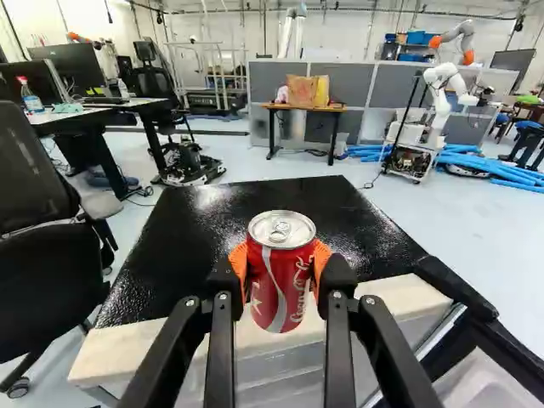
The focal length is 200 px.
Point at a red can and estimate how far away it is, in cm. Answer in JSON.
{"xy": [280, 234], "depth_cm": 15.4}
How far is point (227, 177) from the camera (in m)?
2.406
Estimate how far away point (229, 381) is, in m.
0.084
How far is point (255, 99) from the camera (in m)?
2.886
